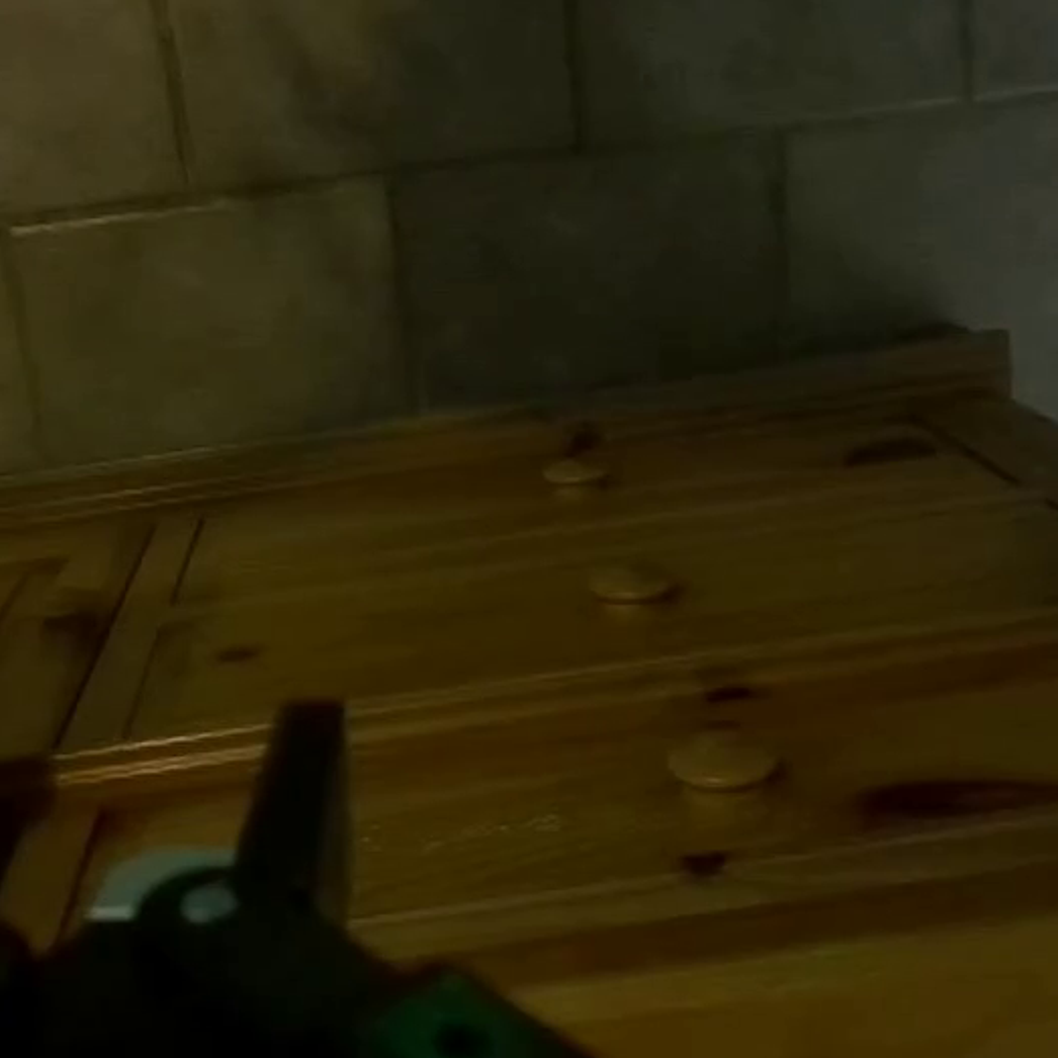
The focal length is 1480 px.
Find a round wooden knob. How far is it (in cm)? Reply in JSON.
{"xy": [721, 763], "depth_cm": 60.9}
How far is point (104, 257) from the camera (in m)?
1.172
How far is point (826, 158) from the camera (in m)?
1.191
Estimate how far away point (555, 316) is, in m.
1.214
